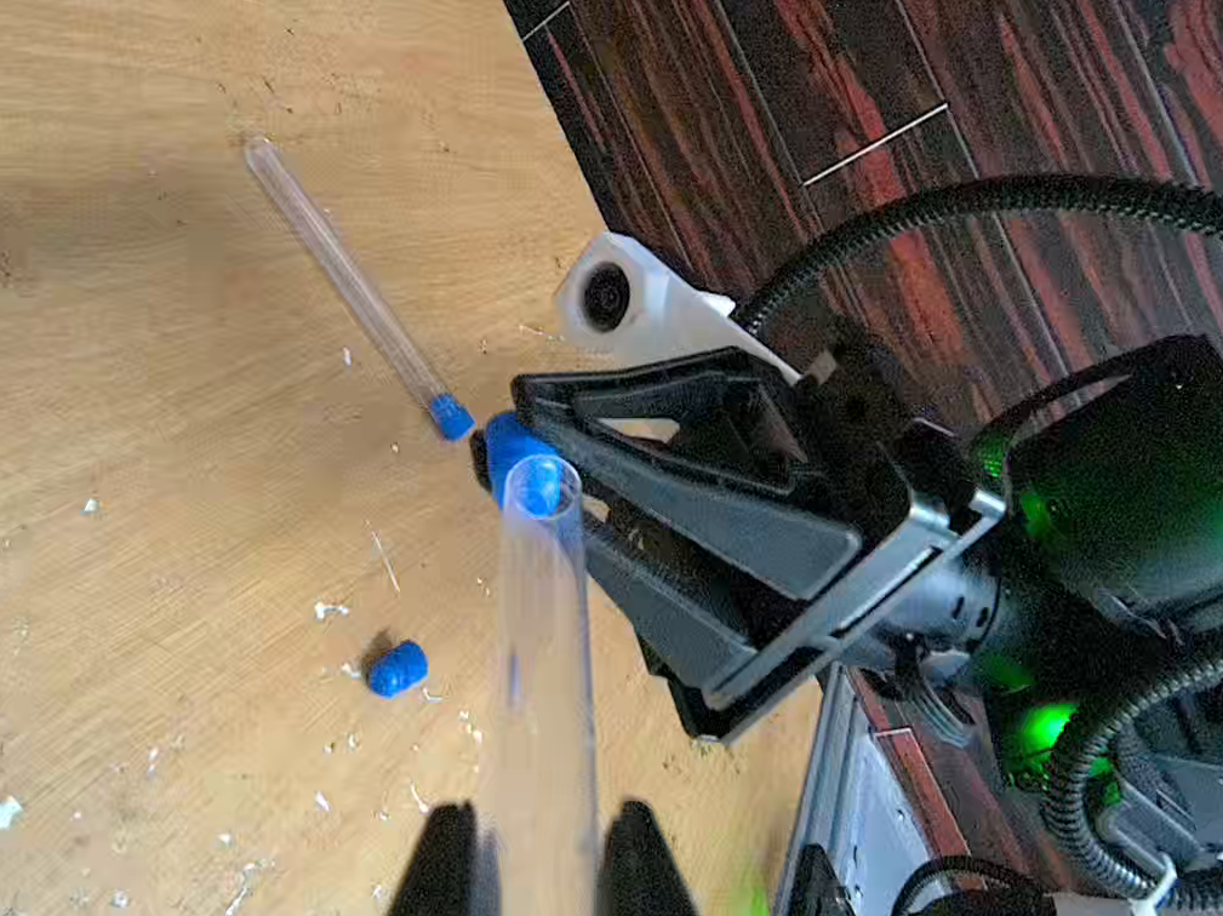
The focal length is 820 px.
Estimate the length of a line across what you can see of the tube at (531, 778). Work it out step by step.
True span ≈ 1.3 cm
Opposite edges: (483, 781), (595, 776)
Span in the image = √((595 − 483)² + (781 − 776)²) = 112 px
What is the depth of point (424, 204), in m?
0.48
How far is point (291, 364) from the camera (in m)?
0.35
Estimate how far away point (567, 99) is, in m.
0.71
